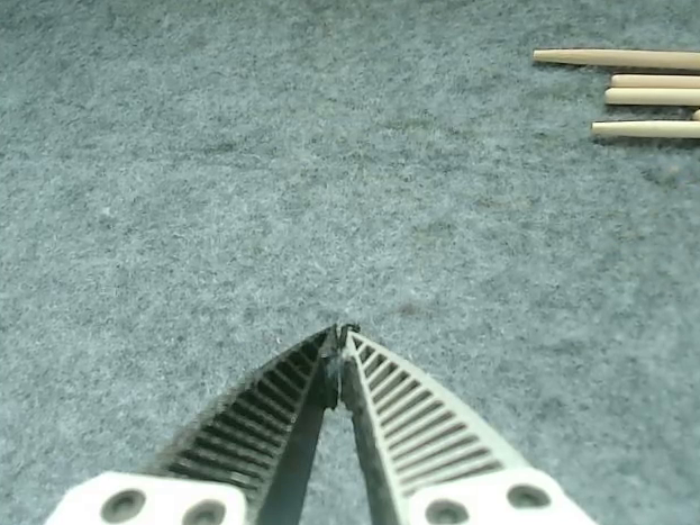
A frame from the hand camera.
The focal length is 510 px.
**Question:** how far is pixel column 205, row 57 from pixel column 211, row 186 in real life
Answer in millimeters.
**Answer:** Somewhere around 71 millimeters.

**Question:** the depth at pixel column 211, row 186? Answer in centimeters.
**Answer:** That's 20.9 centimeters.

